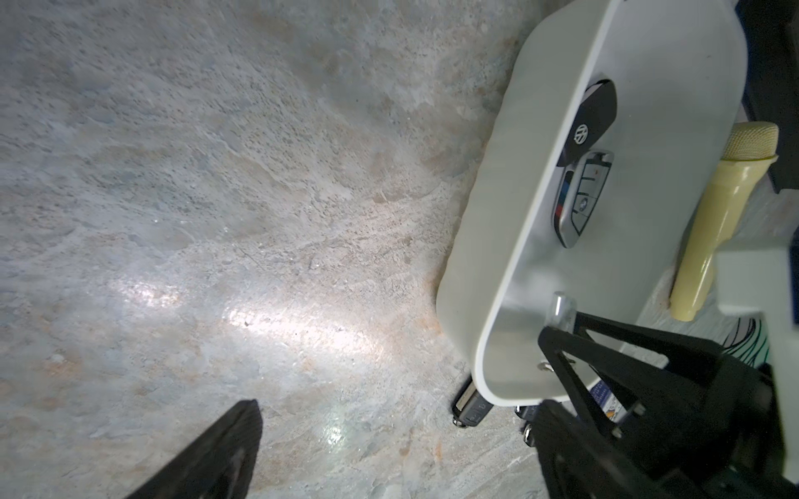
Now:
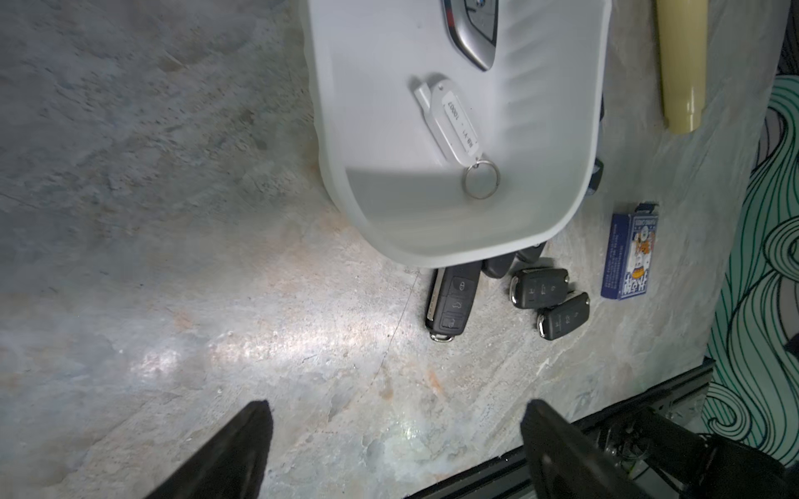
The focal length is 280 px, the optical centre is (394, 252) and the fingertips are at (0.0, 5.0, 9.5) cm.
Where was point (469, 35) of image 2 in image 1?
[565, 224]
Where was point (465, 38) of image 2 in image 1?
[562, 224]
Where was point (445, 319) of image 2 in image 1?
[470, 414]
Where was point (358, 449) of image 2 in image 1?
[367, 487]
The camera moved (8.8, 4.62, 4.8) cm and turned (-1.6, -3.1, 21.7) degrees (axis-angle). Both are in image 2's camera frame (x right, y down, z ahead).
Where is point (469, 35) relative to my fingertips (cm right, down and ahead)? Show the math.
In image 1: (565, 224)
Lens distortion: small, but non-square pixels can throw off triangulation
Estimated depth ≈ 17.3 cm
Right of the camera ≈ 4.7 cm
Down from the camera ≈ -12.6 cm
From the fingertips = (right, down, depth) − fingertips = (4.7, -12.6, 17.3) − (0.0, 5.0, 9.5) = (4.7, -17.6, 7.8) cm
If I closed now, would that point be between the fingertips? no
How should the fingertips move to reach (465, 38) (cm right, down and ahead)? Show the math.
In image 1: (562, 224)
Lens distortion: small, but non-square pixels can throw off triangulation
Estimated depth ≈ 17.3 cm
Right of the camera ≈ 4.4 cm
Down from the camera ≈ -12.5 cm
From the fingertips = (right, down, depth) − fingertips = (4.4, -12.5, 17.3) − (0.0, 5.0, 9.5) = (4.4, -17.5, 7.8) cm
If I closed now, would that point be between the fingertips? no
